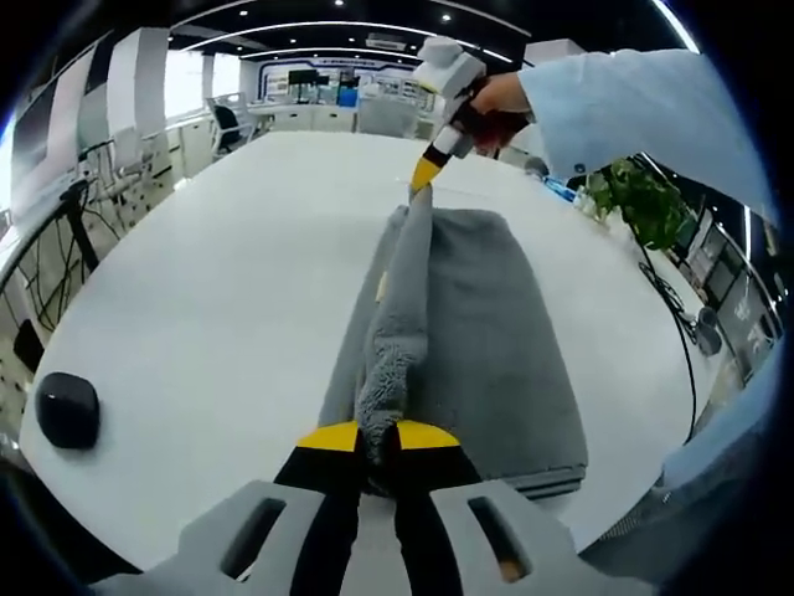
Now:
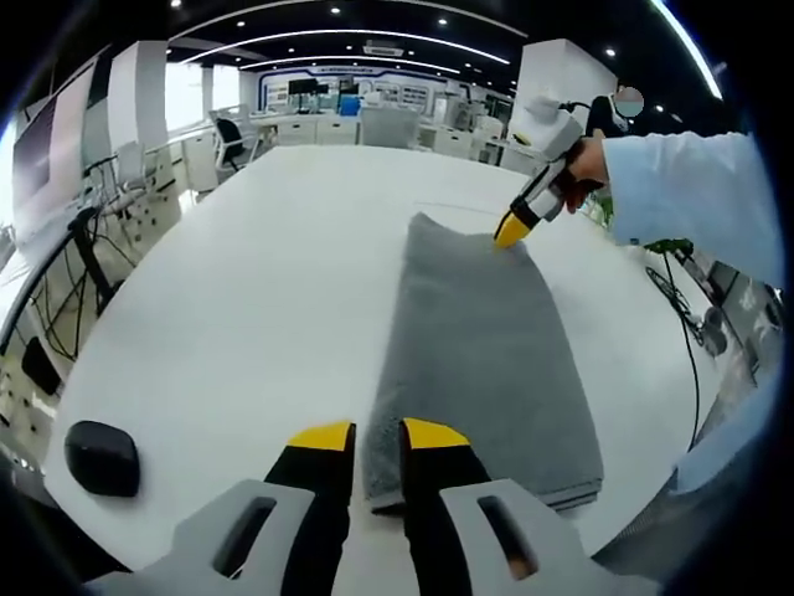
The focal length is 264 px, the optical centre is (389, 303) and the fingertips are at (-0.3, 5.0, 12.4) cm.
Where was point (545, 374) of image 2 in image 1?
[523, 350]
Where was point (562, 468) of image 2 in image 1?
[544, 451]
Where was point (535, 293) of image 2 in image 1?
[516, 271]
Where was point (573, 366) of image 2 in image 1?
[556, 346]
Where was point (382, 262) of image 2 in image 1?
[364, 242]
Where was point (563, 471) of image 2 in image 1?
[545, 453]
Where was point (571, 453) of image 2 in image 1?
[553, 435]
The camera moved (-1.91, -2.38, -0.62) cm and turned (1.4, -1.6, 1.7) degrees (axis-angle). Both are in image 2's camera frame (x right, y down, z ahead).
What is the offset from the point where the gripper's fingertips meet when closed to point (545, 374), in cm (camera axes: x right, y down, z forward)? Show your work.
In image 1: (523, 350)
Lens distortion: too large to triangulate
Depth ≈ 21.0 cm
Right of the camera ≈ 14.6 cm
Down from the camera ≈ 6.6 cm
From the fingertips = (right, down, depth) − fingertips = (14.6, 6.6, 21.0) − (-0.3, 5.0, 12.4) = (14.9, 1.6, 8.6) cm
Between the fingers? no
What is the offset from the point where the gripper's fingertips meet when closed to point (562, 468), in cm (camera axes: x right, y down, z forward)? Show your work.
In image 1: (544, 451)
Lens distortion: too large to triangulate
Depth ≈ 13.3 cm
Right of the camera ≈ 12.6 cm
Down from the camera ≈ 12.1 cm
From the fingertips = (right, down, depth) − fingertips = (12.6, 12.1, 13.3) − (-0.3, 5.0, 12.4) = (12.9, 7.1, 0.9) cm
Between the fingers? no
